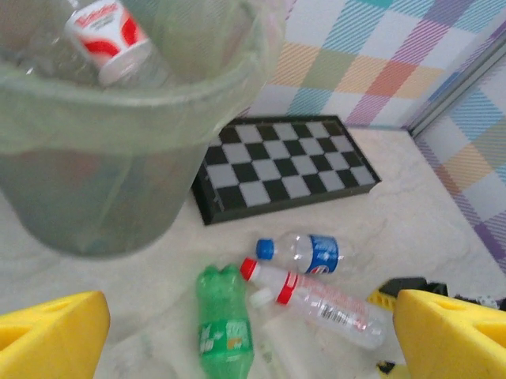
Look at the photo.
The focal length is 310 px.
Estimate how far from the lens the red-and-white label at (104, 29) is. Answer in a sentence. Seen from the camera, the red-and-white label at (104, 29) lies at a depth of 10.9in.
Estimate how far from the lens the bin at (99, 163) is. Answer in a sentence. Seen from the camera, the bin lies at a depth of 9.4in.
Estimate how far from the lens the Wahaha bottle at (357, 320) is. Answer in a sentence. Seen from the camera, the Wahaha bottle at (357, 320) lies at a depth of 15.5in.
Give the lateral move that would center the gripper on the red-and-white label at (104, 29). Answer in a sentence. The left/right gap between the gripper fingers and the red-and-white label at (104, 29) measures 5.1in to the left.
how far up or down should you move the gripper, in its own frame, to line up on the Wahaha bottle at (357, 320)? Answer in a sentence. The vertical component of the Wahaha bottle at (357, 320)'s offset from the gripper axis, in the wrist image, is 9.8in down.
